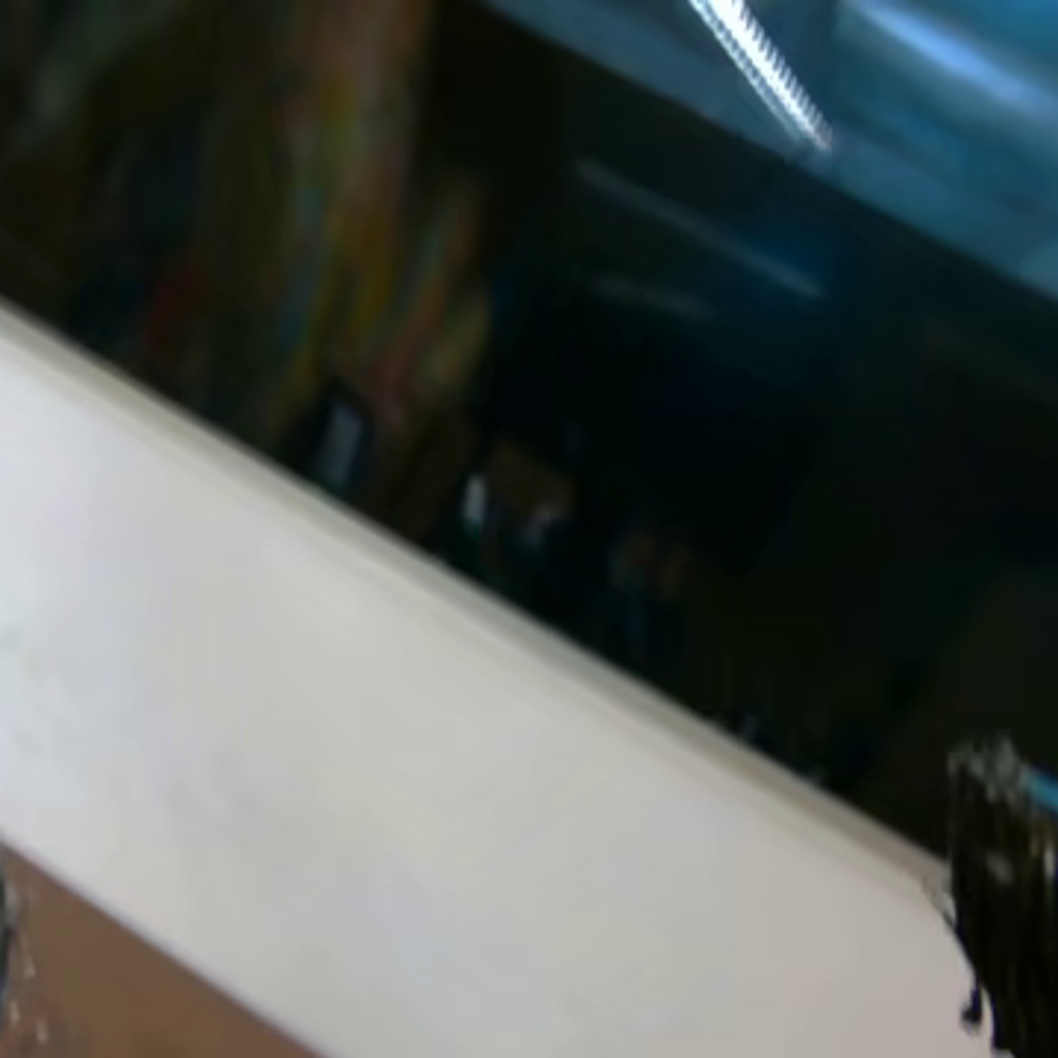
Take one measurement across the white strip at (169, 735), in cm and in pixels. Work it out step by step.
Physical span ≈ 37.0 cm
Endpoints: (80, 887), (310, 498)
Span in the image = √((310 - 80)² + (887 - 498)²) = 452 px
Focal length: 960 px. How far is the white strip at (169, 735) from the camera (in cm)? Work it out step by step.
Distance from the camera = focal length · physical span / span in the image = 960 · 37.0 / 452 = 78.6 cm
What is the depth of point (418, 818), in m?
0.745
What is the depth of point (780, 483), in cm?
76.0
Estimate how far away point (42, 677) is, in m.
0.779
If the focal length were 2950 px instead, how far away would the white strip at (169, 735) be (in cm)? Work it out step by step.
Distance from the camera = focal length · physical span / span in the image = 2950 · 37.0 / 452 = 241.5 cm
